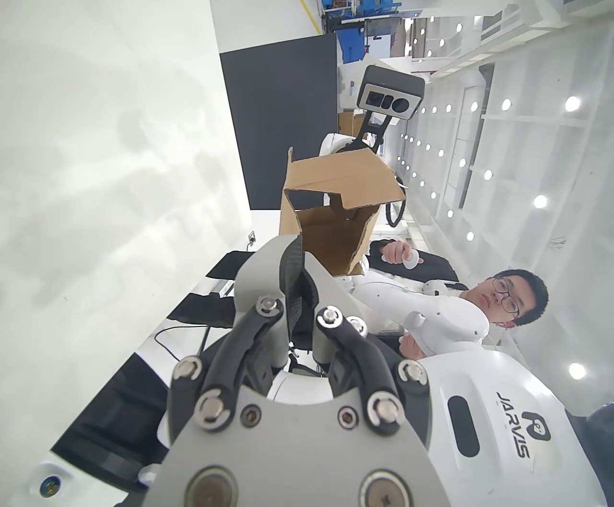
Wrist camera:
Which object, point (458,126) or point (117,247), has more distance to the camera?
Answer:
point (458,126)
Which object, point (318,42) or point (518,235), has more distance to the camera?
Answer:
point (518,235)
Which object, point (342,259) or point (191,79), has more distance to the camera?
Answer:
point (191,79)
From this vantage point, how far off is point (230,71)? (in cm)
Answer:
97.9
